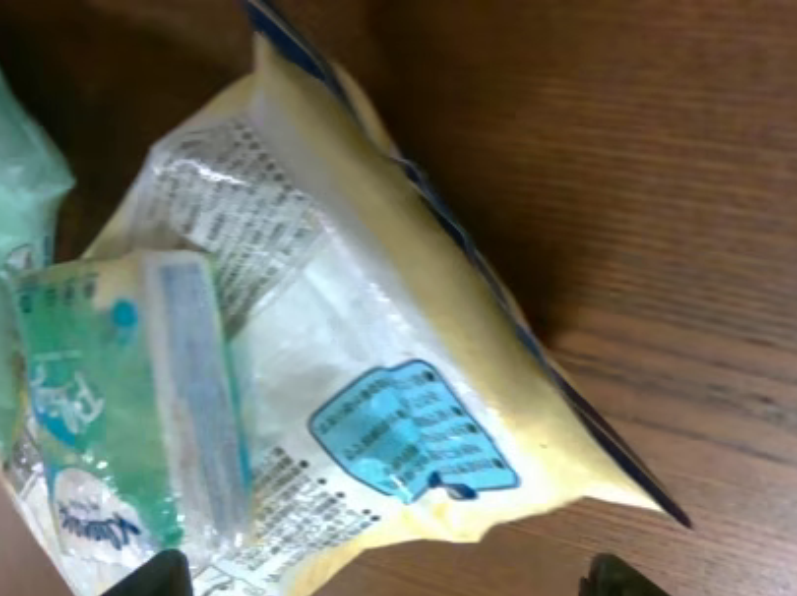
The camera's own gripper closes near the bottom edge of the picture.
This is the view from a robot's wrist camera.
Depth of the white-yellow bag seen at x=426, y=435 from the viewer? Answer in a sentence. The white-yellow bag seen at x=426, y=435 sits about 5.4 inches away.
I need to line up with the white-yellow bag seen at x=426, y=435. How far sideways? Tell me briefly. 0.4 inches to the right, more or less.
